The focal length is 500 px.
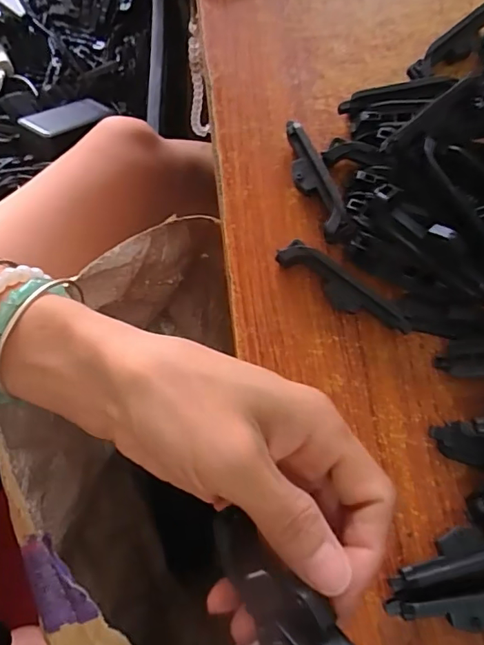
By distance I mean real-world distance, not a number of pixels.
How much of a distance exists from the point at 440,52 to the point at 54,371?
28.5cm

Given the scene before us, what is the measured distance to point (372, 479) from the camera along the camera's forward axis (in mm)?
176

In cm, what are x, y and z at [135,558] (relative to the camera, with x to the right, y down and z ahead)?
(-9.0, 19.9, 42.5)

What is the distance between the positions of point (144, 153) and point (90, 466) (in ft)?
0.856

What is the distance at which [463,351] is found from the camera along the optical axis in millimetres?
252

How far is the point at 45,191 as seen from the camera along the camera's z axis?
41.5 cm

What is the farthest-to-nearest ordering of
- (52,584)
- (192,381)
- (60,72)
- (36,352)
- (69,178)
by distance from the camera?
(60,72) → (69,178) → (52,584) → (36,352) → (192,381)

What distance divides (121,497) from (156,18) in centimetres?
61.2

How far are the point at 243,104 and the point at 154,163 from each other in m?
0.160

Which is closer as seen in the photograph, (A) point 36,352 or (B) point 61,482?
(A) point 36,352

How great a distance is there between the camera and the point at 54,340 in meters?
0.199

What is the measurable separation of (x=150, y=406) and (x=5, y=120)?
27.29 inches

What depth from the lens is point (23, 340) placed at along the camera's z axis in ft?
0.667

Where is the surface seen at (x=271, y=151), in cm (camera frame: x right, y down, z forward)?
(1.8, -10.1, 29.9)

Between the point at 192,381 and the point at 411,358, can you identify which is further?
the point at 411,358

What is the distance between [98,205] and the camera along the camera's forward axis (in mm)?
418

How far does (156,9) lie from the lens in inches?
26.56

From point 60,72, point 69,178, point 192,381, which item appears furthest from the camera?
point 60,72

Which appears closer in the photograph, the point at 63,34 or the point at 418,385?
the point at 418,385

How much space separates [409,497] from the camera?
0.777 ft

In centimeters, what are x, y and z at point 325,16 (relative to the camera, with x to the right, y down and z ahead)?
(5.4, -19.8, 32.7)

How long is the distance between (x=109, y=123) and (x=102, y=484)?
11.92 inches

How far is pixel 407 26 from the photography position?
326mm
